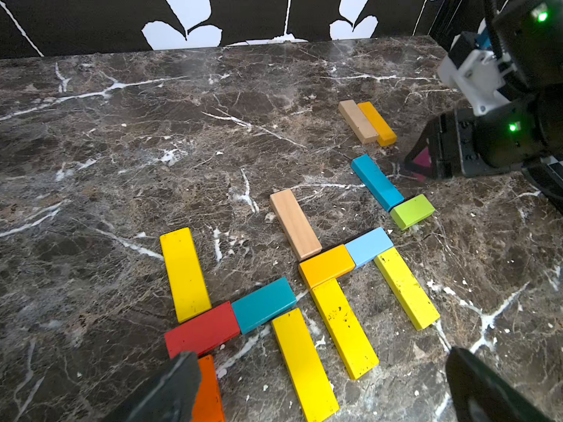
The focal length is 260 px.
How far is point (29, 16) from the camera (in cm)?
38.3
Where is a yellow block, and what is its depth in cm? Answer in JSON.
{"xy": [314, 390], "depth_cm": 23.0}
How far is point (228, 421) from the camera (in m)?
0.218
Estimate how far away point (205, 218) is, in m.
0.309
